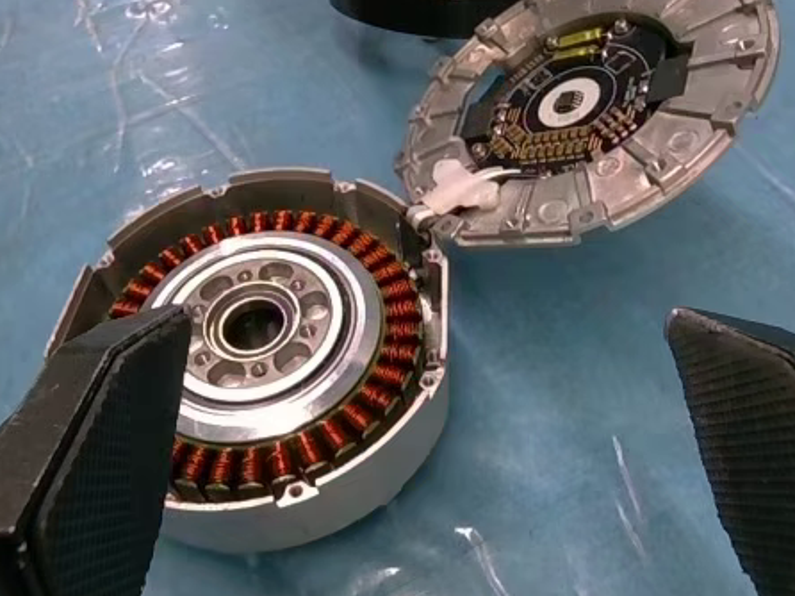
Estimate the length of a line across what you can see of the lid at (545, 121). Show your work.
Physical size ≈ 9.1 cm
Opposite edges: (403, 178), (778, 28)
Size in the image = √((778 − 403)² + (178 − 28)²) = 404 px
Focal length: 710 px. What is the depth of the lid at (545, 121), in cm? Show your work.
Depth = focal length × physical size ÷ size in the image = 710 × 9.1 ÷ 404 = 16.0 cm
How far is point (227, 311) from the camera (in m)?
0.166
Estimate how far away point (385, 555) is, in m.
0.152
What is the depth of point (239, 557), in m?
0.155
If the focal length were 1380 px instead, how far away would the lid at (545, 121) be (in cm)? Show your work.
Depth = focal length × physical size ÷ size in the image = 1380 × 9.1 ÷ 404 = 31.1 cm
